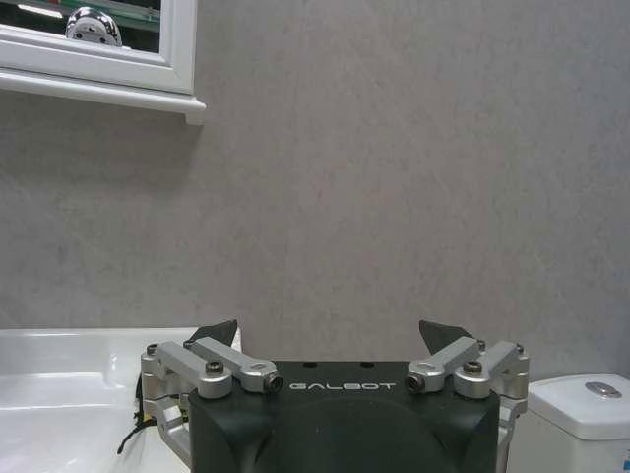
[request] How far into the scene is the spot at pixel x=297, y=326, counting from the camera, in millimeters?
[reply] 764
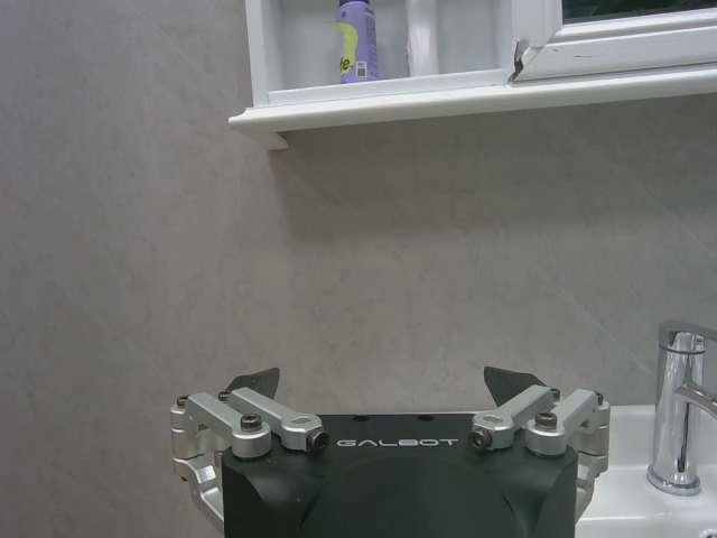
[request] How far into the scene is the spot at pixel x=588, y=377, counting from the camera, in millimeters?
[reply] 573
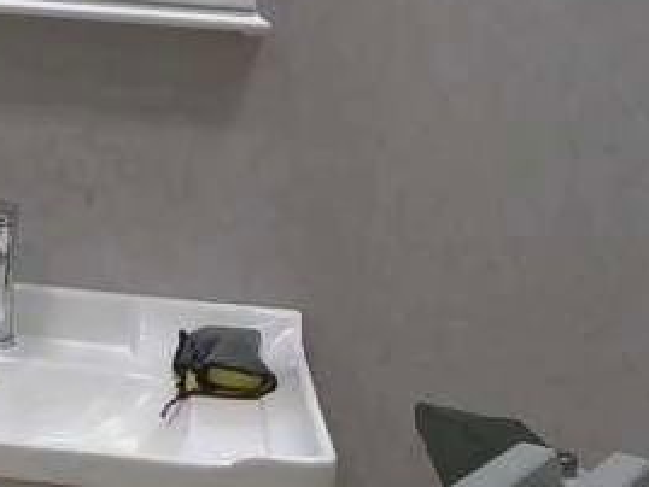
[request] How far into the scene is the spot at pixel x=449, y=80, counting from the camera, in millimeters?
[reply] 1289
